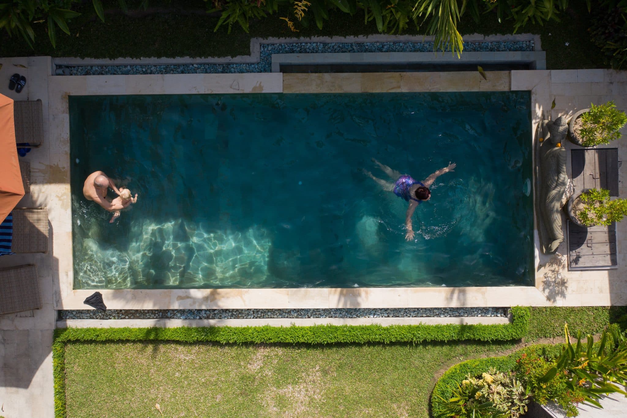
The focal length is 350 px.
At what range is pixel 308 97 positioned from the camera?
8141mm

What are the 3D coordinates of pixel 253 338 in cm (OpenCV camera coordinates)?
(-137, 294, 789)

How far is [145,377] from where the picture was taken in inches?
316

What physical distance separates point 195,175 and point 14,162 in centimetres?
329

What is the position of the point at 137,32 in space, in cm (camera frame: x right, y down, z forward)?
(-403, -402, 792)

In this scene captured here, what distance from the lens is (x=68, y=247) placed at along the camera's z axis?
316 inches

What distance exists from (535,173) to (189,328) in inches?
345

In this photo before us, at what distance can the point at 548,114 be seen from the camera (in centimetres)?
797

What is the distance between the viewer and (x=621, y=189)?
26.2 feet

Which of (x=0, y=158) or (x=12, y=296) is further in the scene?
(x=12, y=296)

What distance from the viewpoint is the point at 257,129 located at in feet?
27.3

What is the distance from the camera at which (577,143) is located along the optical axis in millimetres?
7676

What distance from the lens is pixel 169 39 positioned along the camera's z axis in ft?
26.0

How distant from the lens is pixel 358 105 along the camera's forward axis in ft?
26.9

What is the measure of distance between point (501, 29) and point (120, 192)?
31.3 feet

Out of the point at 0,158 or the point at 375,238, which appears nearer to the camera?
the point at 0,158

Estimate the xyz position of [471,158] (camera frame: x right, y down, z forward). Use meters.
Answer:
(3.80, -1.20, 8.34)

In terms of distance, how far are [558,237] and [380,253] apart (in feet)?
12.8

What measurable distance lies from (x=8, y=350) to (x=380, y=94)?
10432 millimetres

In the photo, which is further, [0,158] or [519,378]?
[519,378]

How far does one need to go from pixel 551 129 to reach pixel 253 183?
6857 millimetres
